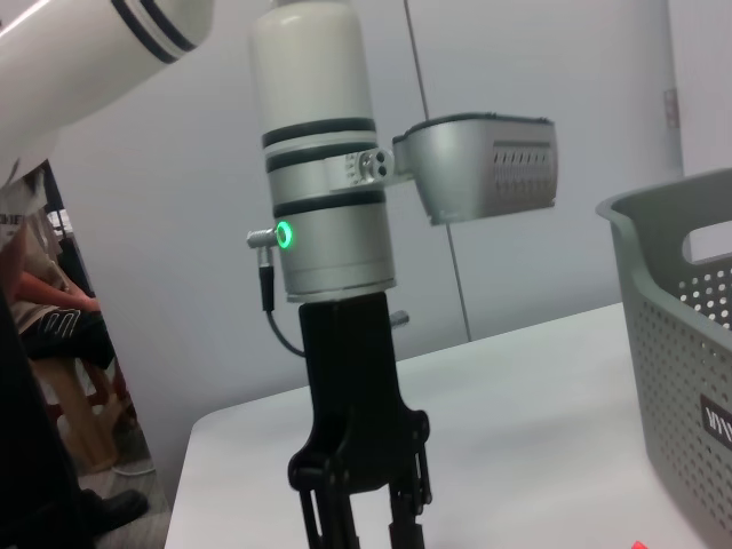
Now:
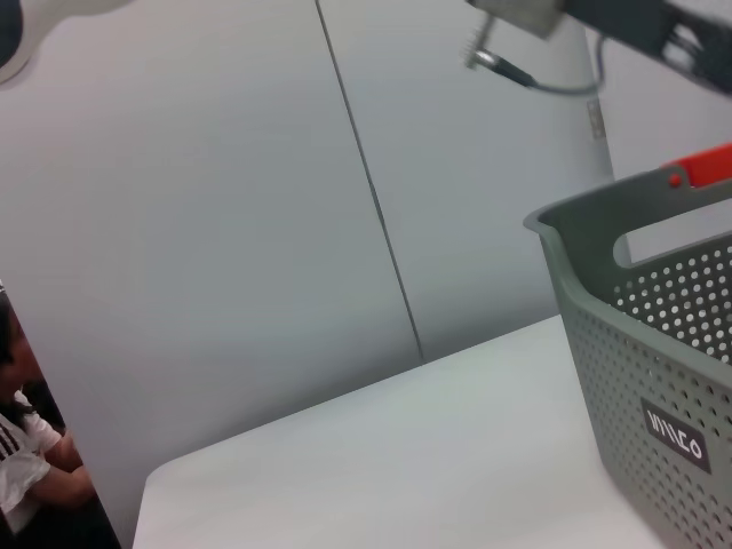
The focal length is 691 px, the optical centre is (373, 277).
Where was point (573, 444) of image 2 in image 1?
[619, 434]
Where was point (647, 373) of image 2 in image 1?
[711, 370]
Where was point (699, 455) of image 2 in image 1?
out of view
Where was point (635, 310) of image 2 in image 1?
[697, 307]
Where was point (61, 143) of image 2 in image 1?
[138, 94]
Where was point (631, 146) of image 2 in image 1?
[707, 141]
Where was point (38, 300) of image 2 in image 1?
[105, 244]
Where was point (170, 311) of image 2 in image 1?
[229, 267]
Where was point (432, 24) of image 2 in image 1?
[513, 0]
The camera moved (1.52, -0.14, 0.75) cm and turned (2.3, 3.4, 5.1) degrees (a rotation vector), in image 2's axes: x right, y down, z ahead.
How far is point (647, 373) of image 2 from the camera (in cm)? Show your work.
In image 1: (711, 370)
Lens distortion: small
Without the rotation = (711, 370) rotated by (-2.3, -3.4, -5.1) degrees = (671, 367)
Parallax in x = 671 - 647 = 24 px
Pixels from centre = 671 - 373 = 298 px
Depth = (focal length * move right - pixels from centre * move ahead) / parallax = (691 * 1.52 - 298 * 0.75) / 24 = (1050.32 - 223.5) / 24 = 826.82 / 24 = 34.5 cm
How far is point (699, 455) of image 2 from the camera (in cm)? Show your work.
In image 1: out of view, so can't triangulate
Estimated depth: about 32.8 cm
